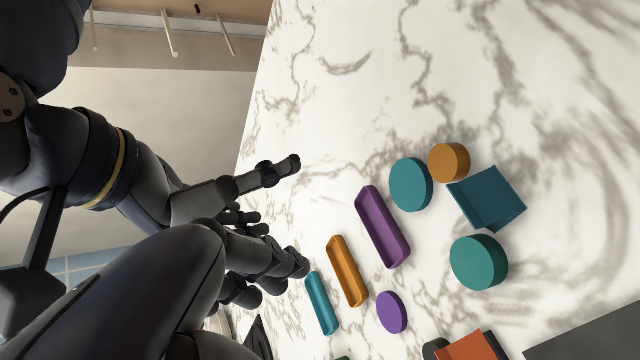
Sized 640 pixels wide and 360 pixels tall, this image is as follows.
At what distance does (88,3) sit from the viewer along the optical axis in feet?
0.91

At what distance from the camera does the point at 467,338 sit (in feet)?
1.33

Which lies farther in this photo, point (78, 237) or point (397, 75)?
point (78, 237)

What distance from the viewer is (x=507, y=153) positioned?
1.203 feet

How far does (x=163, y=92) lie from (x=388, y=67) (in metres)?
2.19

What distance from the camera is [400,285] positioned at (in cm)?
53.4

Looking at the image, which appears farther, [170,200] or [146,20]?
[146,20]

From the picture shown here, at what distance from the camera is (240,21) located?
2674mm

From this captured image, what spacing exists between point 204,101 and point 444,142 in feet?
7.75

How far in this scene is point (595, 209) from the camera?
30.4cm

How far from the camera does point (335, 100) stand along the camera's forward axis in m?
0.64

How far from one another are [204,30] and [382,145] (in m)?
2.44

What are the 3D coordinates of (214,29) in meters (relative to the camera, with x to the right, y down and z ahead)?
(-0.730, -1.042, 2.617)

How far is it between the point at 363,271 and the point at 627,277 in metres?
0.37

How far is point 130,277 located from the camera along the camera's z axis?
0.314 ft

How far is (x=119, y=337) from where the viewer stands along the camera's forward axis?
0.08m

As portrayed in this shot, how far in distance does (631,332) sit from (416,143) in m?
0.28

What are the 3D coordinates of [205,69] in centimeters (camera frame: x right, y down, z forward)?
(-71.8, -69.3, 237.2)

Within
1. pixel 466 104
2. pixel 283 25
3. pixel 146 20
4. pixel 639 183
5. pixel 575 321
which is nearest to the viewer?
pixel 639 183

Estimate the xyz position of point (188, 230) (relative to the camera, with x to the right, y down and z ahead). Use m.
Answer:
(-0.043, 0.017, 0.125)

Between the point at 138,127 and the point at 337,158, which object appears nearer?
the point at 337,158

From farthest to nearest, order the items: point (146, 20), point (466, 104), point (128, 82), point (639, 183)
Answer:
point (146, 20), point (128, 82), point (466, 104), point (639, 183)

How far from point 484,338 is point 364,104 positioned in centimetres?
34.2
